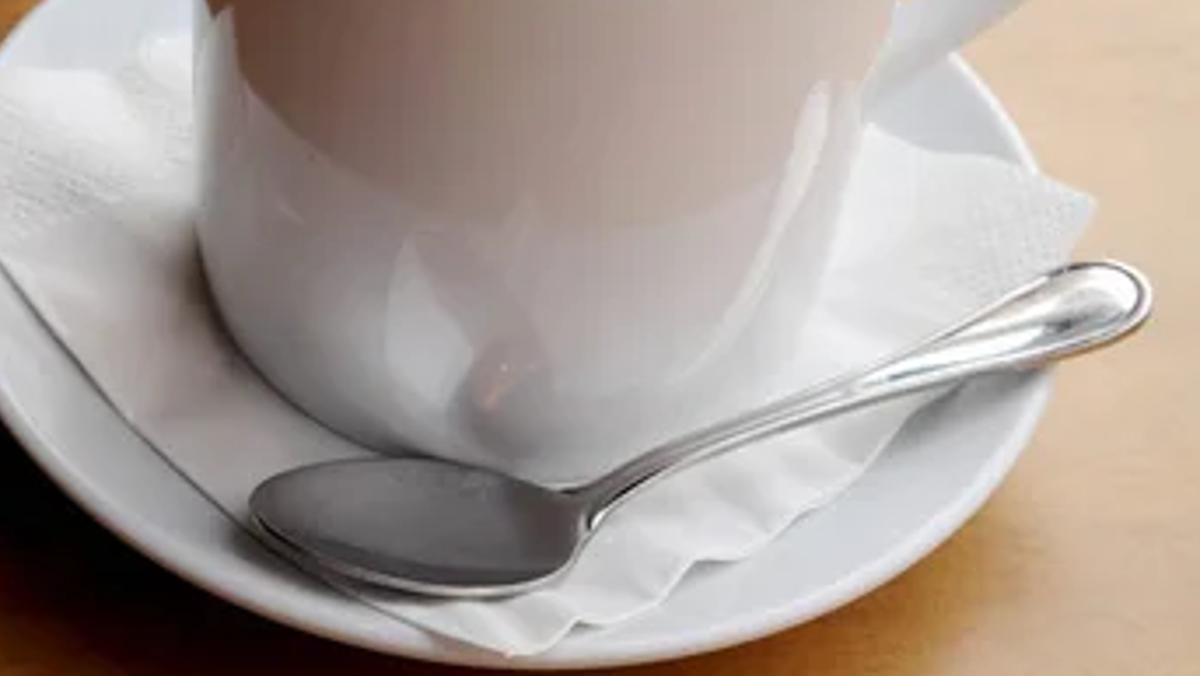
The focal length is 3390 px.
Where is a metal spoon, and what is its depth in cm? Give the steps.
Location: (561, 523)
Edges: (288, 551), (1149, 299)
Apparent size = √((1149 − 288)² + (551 − 299)²) = 897 px
Physical size ≈ 11.0 cm
Distance from the camera = focal length × physical size ÷ apparent size = 3390 × 11.0 ÷ 897 = 41.6 cm
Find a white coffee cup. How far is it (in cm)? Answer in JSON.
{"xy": [572, 134], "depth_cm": 39.8}
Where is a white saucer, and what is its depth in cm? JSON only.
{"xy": [281, 590], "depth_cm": 39.9}
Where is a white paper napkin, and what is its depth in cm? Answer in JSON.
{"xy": [229, 429], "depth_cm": 43.2}
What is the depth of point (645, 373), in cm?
42.6
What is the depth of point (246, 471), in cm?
42.4
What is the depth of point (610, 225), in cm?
40.7
